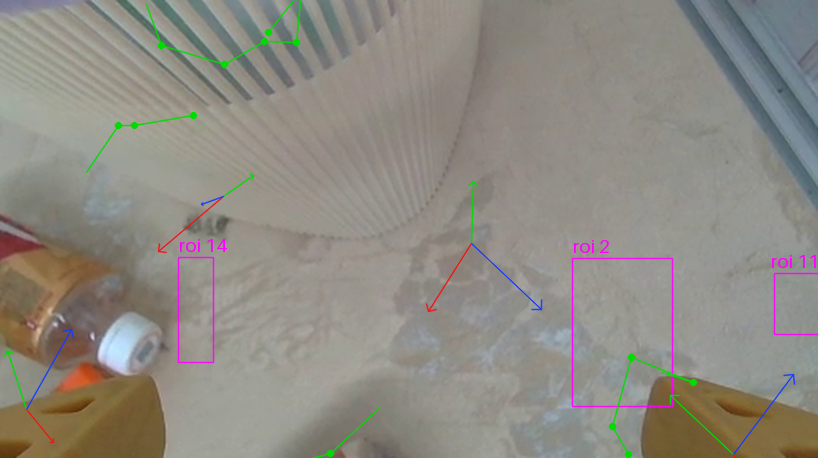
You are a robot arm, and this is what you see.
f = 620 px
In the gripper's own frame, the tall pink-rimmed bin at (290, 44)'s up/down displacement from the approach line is 3 centimeters up.
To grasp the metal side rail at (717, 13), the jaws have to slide right.
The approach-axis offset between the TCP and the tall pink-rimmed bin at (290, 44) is 8 centimeters.
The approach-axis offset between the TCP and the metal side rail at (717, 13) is 35 centimeters.
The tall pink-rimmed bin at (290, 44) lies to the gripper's left.
